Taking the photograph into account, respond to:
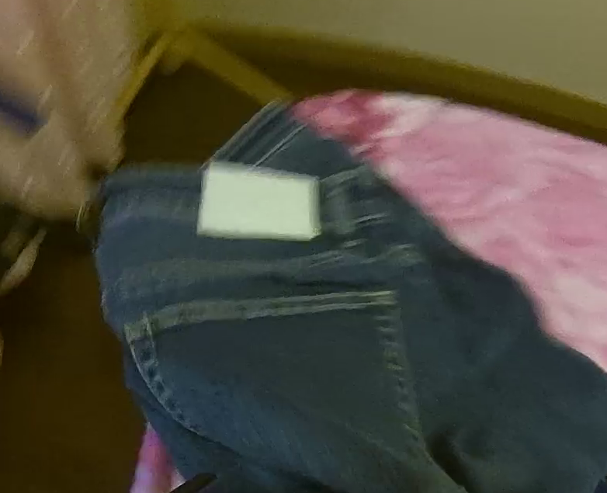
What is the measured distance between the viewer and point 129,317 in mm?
347

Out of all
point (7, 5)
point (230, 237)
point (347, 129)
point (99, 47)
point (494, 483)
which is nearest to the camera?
point (494, 483)

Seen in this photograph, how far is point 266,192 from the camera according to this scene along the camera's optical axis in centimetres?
42.7

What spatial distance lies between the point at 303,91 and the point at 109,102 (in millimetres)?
550

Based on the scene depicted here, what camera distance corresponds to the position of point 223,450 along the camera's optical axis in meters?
0.30

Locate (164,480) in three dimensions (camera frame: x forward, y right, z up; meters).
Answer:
(0.312, -0.086, -0.135)

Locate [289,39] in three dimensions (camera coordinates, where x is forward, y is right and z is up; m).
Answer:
(1.688, -0.057, 0.639)

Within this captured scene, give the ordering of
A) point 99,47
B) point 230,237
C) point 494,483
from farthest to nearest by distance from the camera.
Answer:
point 99,47, point 230,237, point 494,483

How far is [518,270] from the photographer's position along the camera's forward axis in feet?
1.28

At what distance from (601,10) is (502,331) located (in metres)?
1.35

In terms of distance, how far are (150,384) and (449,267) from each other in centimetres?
21.3

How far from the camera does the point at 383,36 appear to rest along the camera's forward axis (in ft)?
5.25

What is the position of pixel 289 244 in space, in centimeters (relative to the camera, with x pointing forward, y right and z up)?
(39.2, -0.9, 0.1)

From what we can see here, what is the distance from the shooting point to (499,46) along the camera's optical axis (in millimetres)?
1497

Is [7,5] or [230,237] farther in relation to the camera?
[7,5]

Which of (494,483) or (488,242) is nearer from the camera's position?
(494,483)

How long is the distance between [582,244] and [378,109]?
227 mm

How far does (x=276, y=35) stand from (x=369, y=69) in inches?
12.02

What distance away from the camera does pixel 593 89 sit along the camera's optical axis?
4.874 ft

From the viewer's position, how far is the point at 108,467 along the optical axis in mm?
942

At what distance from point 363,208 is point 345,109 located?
148mm

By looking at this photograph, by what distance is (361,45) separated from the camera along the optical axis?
1640mm

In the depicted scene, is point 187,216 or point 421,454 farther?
point 187,216
